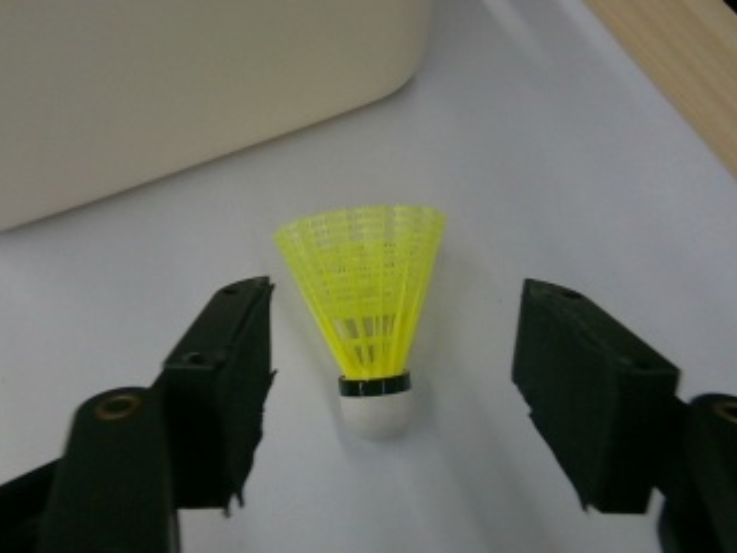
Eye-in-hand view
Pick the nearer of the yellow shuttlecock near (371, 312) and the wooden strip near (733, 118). yellow shuttlecock
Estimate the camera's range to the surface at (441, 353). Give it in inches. 8.1
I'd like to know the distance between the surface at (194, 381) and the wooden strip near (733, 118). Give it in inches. 13.0
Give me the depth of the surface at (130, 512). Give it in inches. 2.0
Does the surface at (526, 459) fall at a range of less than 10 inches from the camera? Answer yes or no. yes
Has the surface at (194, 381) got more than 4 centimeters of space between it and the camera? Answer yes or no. yes
